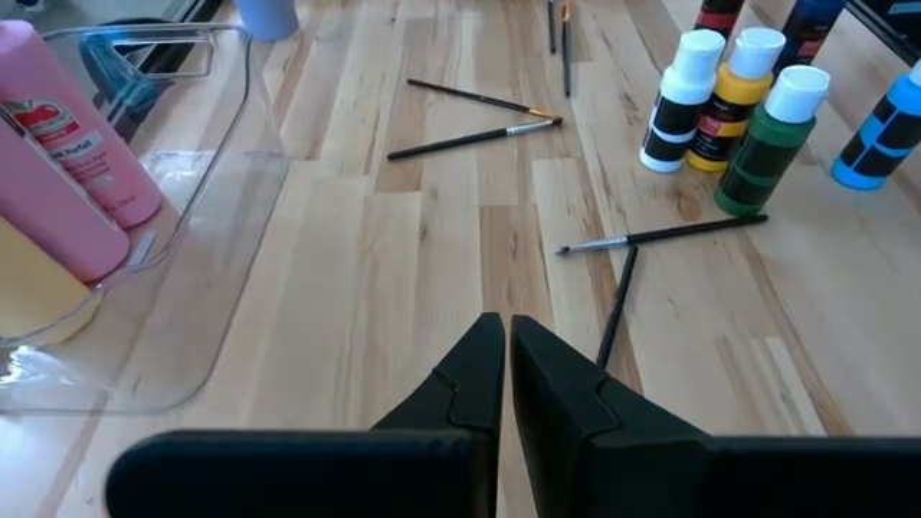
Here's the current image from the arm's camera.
With only rightward moves allowed in the camera's view, which of the smooth pink bottle located at (43, 98) or the small blue bottle located at (887, 137) should be moved to close the gap between them? -> the smooth pink bottle
Would a hand coming straight in from the right edge of the frame pass the smooth pink bottle located at (43, 98)'s horizontal position before reaching the white cap located at (797, 95)'s? -> no
